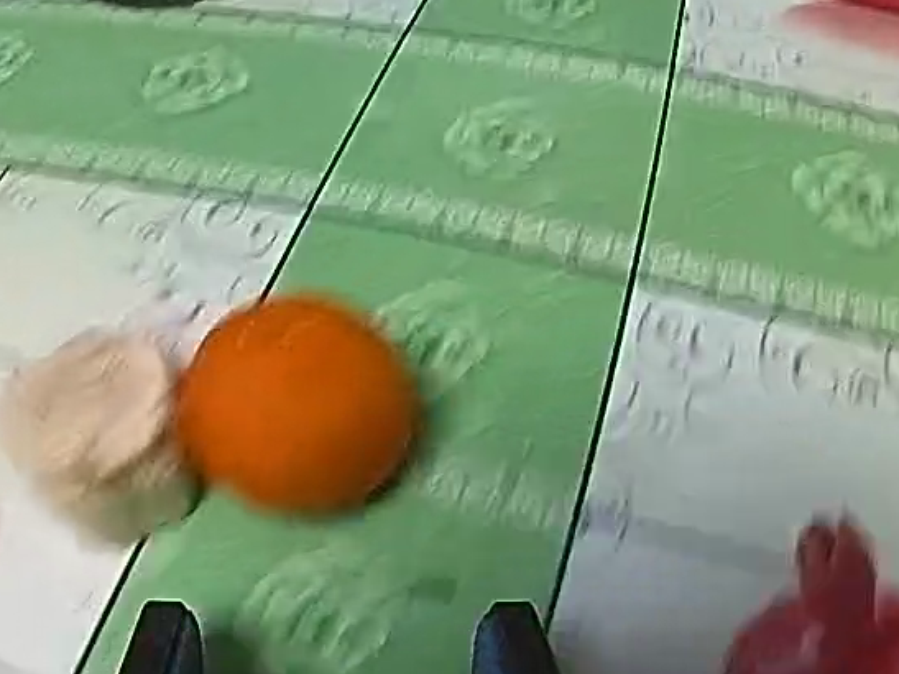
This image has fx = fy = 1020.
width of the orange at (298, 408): 1.2 in
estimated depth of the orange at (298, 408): 5.1 in
